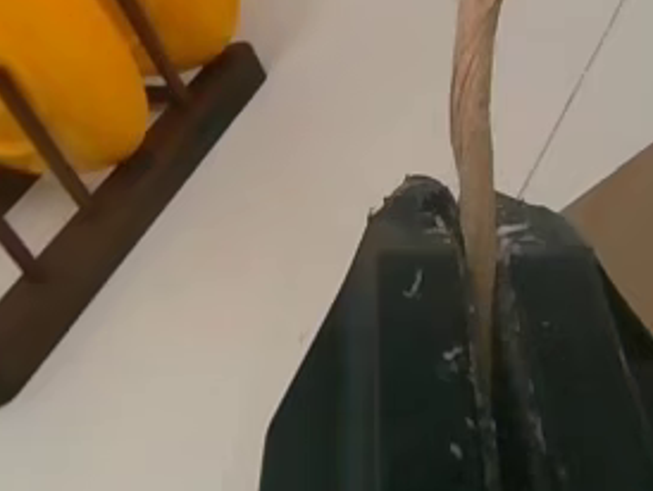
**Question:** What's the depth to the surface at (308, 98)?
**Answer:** 44.2 cm

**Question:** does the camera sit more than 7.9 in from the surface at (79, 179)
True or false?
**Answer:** true

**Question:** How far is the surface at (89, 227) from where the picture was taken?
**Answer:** 40.3 cm

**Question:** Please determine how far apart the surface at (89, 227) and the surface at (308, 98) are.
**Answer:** 11.6 cm

